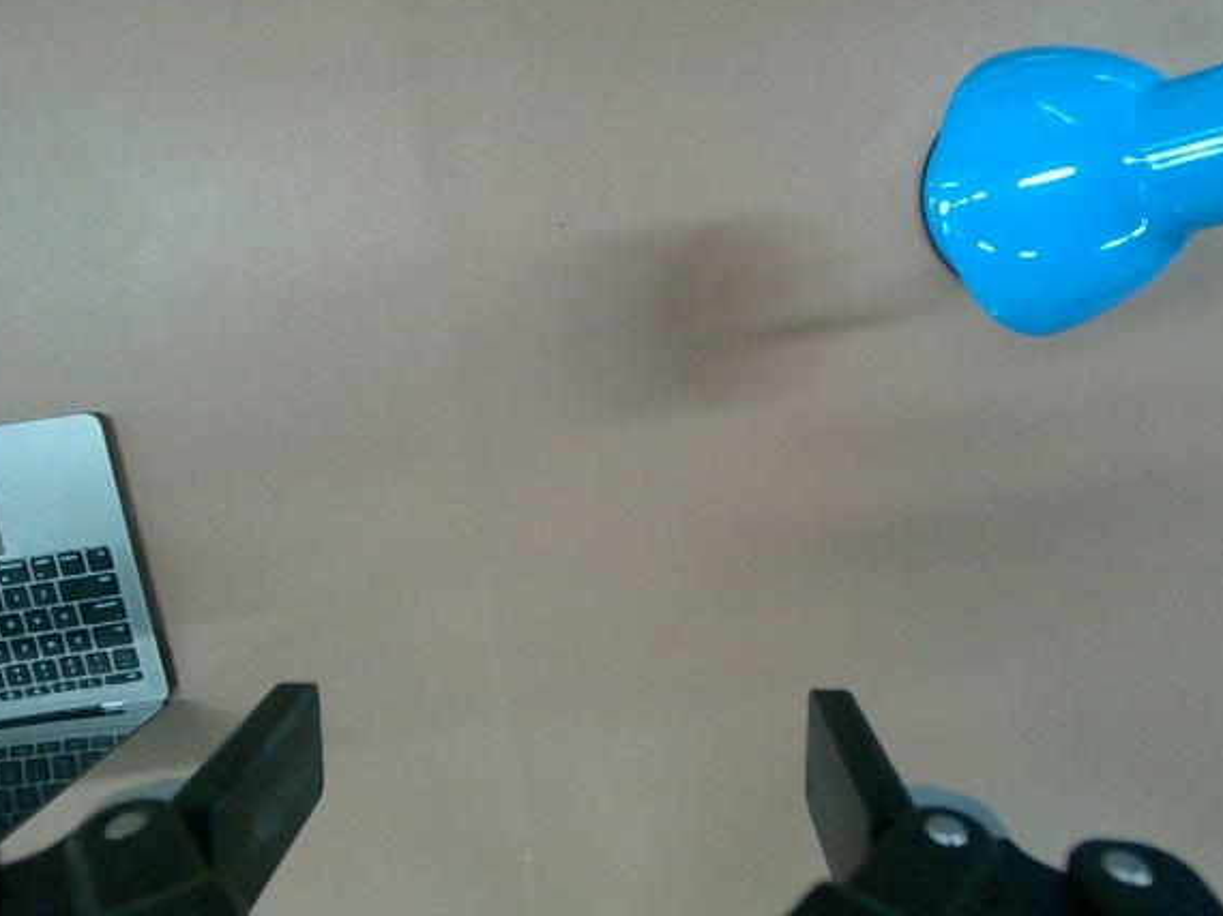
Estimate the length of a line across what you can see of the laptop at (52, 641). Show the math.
True span ~ 23.6 cm
Opposite edges: (52, 419), (52, 794)
Span in the image = 794 - 419 = 375 px
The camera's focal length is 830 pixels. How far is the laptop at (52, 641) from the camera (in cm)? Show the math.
Distance = focal length * true span / span in the image = 830 * 23.6 / 375 = 52.2 cm
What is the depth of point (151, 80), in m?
0.528
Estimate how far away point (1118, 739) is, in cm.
61.8
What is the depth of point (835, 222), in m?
0.554
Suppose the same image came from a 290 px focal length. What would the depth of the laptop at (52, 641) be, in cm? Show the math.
Distance = focal length * true span / span in the image = 290 * 23.6 / 375 = 18.3 cm
